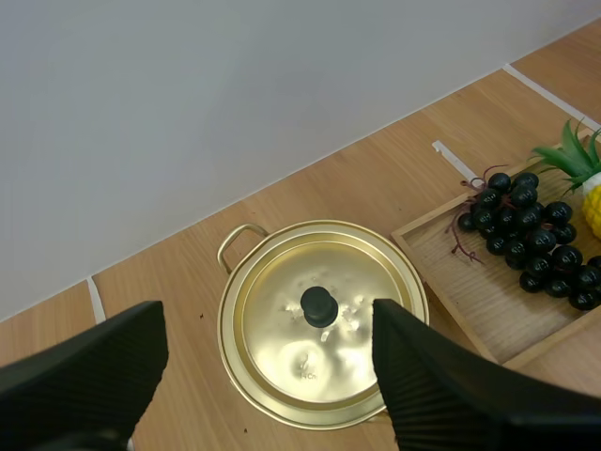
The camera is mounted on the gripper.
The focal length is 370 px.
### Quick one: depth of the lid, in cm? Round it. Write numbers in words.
thirty centimetres

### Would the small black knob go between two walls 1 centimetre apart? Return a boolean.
false

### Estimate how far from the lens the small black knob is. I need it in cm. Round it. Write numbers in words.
twenty-seven centimetres

